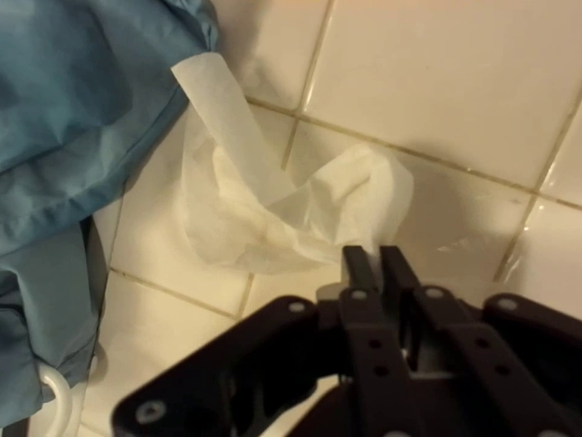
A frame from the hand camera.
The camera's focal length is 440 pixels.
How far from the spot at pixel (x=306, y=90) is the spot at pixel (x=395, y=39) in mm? 44 millimeters.
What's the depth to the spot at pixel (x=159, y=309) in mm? 252 millimeters.
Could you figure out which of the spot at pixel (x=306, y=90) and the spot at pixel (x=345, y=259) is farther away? The spot at pixel (x=306, y=90).
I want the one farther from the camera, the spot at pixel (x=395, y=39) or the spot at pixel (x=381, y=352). The spot at pixel (x=395, y=39).
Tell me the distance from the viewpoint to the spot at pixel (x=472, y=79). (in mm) 187 millimeters.
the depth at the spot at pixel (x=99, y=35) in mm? 176 millimeters.
